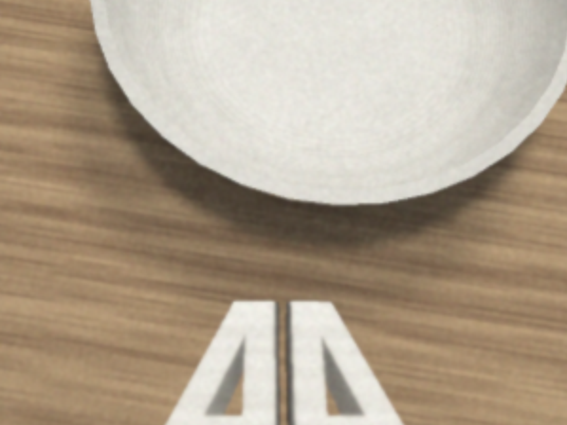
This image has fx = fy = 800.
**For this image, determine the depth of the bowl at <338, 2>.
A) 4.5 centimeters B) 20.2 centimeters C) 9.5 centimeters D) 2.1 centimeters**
B

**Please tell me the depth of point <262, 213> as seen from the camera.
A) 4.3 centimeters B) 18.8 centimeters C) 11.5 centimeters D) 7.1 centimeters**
B

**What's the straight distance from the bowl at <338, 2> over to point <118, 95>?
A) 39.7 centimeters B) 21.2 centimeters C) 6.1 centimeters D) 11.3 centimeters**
C

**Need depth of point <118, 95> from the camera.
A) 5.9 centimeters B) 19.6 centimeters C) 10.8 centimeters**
B

